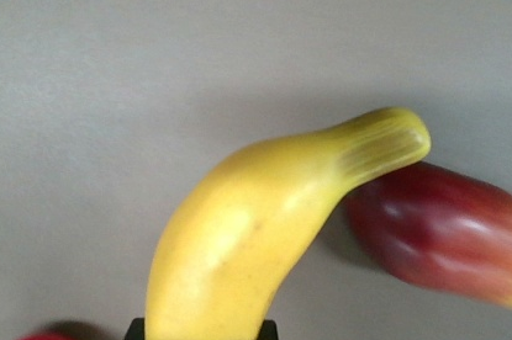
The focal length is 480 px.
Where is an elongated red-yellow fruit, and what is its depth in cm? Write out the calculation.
Pixel: (443, 230)
Endpoints: (435, 288), (472, 179)
Size in the image = sqrt((472 - 435)^2 + (288 - 179)^2) = 115 px
Actual size ≈ 6.1 cm
Depth = focal length * actual size / size in the image = 480 * 6.1 / 115 = 25.5 cm
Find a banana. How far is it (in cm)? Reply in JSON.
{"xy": [246, 224], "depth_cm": 12.9}
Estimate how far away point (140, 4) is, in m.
0.27
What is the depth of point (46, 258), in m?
0.30
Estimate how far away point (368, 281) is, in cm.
29.9
